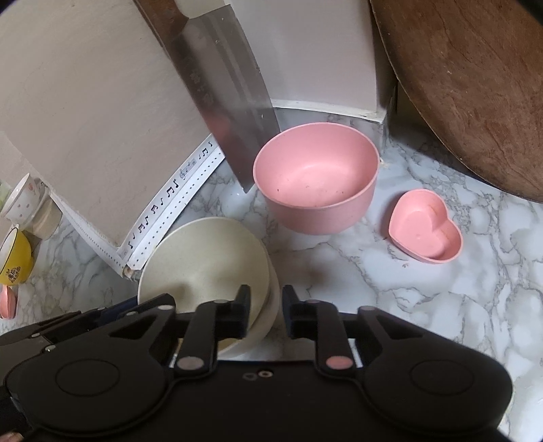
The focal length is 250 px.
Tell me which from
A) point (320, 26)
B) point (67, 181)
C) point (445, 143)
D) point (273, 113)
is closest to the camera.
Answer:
point (67, 181)

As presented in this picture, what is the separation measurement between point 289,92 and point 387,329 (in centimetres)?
26.8

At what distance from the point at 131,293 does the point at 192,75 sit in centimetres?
23.6

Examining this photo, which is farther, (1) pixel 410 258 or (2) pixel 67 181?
(1) pixel 410 258

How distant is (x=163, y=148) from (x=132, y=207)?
0.06 meters

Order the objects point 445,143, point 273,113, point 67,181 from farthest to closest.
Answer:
point 273,113 > point 445,143 > point 67,181

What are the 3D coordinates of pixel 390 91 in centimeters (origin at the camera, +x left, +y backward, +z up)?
(-14.1, -22.9, 15.7)

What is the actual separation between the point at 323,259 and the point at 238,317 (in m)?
0.14

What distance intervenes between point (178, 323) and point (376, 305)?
15.8cm

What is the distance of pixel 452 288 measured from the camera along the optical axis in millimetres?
168

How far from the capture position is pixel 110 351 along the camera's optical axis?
0.05 meters

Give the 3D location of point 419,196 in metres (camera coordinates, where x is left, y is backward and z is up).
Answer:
(-0.143, -0.202, 0.032)

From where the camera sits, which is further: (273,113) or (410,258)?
(273,113)

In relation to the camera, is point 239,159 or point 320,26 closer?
point 320,26

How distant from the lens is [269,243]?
0.793 ft

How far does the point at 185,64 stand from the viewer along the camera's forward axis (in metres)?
0.17

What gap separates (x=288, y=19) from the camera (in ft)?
0.58

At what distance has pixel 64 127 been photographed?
0.12m

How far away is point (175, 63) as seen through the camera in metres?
0.17

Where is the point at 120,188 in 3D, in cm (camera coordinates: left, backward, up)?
(11.8, -17.9, 3.4)

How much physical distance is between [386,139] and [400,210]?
0.348ft

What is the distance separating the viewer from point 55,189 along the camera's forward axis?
130 millimetres

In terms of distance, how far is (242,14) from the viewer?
18.8 cm
